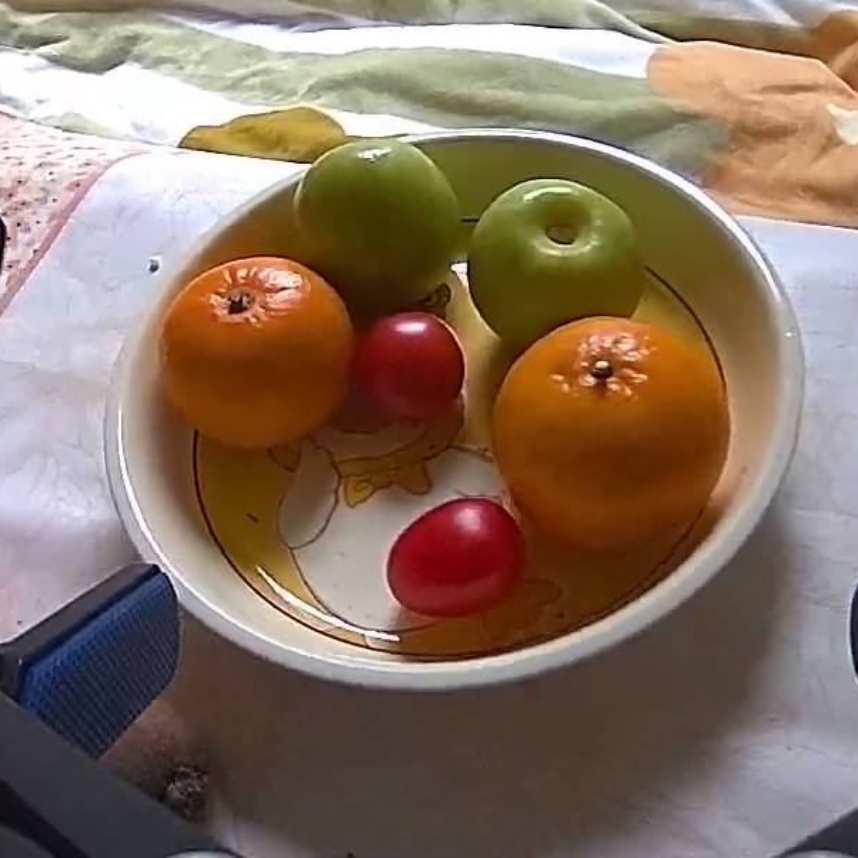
(1) Please report the distance between the lens and the small orange seen at (613,429). Answer in millimetres. Format: JSON
Solution: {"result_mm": 254}
(2) Is the breadth of the small orange seen at (613,429) smaller than 50 mm? Format: JSON
Solution: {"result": false}
